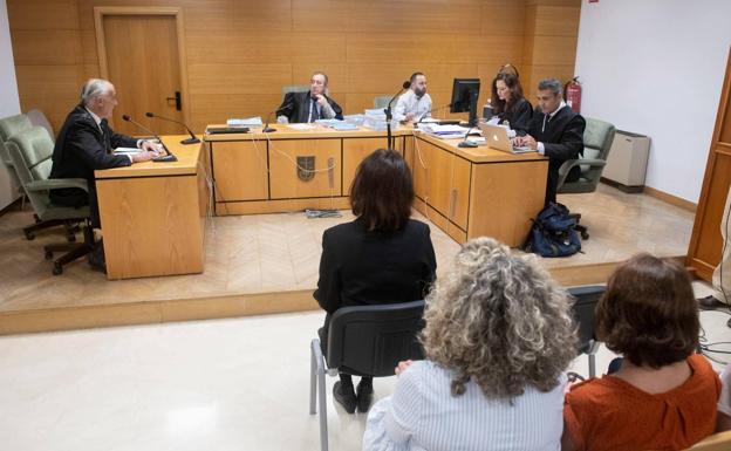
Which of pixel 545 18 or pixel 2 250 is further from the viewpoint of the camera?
pixel 545 18

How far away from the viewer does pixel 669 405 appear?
4.30ft

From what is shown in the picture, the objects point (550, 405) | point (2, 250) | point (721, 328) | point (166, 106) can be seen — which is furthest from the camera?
point (166, 106)

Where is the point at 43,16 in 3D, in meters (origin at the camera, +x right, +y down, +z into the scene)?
(-3.29, -2.13, 5.98)

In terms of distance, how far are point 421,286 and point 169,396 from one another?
1.35 metres

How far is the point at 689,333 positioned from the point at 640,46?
220 inches

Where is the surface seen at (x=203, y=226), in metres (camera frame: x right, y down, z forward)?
(-1.14, 0.01, 4.13)

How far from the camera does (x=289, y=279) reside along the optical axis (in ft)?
12.2

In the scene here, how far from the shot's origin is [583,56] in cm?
702

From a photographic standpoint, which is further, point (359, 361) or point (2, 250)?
point (2, 250)

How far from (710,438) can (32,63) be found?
265 inches

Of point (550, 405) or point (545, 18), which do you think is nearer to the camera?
point (550, 405)

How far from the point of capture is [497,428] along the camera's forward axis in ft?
3.95

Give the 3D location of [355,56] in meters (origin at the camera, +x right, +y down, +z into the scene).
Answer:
(-0.12, -1.97, 6.84)

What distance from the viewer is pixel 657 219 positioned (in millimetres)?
5145

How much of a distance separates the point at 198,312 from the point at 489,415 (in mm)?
2570

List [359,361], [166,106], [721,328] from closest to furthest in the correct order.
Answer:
[359,361], [721,328], [166,106]

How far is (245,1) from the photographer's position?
6.39m

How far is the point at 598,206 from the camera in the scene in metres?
5.50

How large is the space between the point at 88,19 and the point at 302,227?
138 inches

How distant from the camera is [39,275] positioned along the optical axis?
3.71 meters

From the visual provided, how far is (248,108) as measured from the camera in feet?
22.2

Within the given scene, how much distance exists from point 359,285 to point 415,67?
5.44 m
